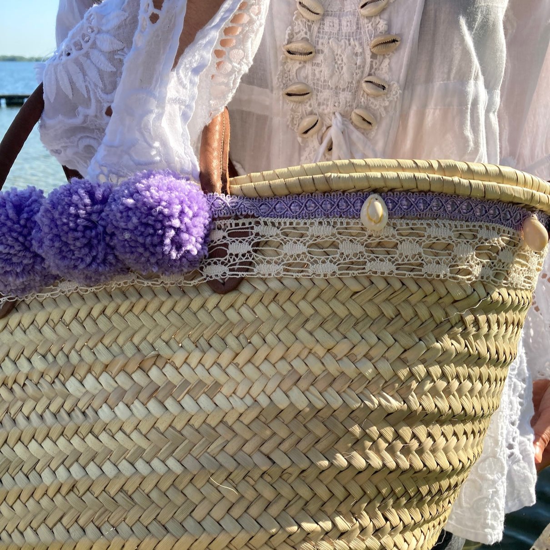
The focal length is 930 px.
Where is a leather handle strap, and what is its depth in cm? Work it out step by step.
Location: (215, 154)
Opposite edges: (212, 192), (226, 107)
Size in pixels = sqrt((226 - 212)^2 + (192 - 107)^2) = 86 px
True size: about 5.6 cm
Depth = focal length * true size / size in pixels = 930 * 5.6 / 86 = 60.6 cm
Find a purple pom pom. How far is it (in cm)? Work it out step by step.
Location: (159, 222)
Opposite edges: (115, 188), (204, 257)
Size in pixels = sqrt((204 - 115)^2 + (257 - 188)^2) = 113 px
True size: about 6.9 cm
Depth = focal length * true size / size in pixels = 930 * 6.9 / 113 = 56.8 cm
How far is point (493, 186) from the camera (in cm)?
60.0
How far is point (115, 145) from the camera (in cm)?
61.2
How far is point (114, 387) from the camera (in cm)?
60.9
